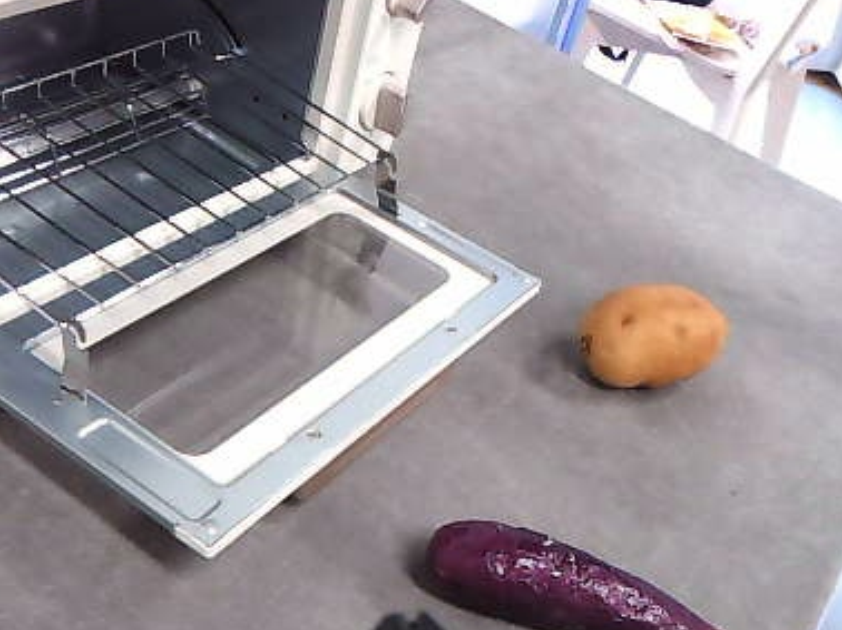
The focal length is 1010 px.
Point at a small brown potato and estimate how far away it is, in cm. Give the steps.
Location: (649, 332)
Edge pixels: (580, 336), (725, 336)
Size in the image = 725 - 580 = 145 px
Physical size ≈ 8.7 cm
Distance from the camera = focal length · physical size / size in the image = 1010 · 8.7 / 145 = 60.6 cm
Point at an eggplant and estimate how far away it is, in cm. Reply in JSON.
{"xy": [502, 571], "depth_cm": 46.1}
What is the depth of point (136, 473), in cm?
42.9
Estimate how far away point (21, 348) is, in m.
0.464
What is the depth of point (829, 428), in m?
0.644
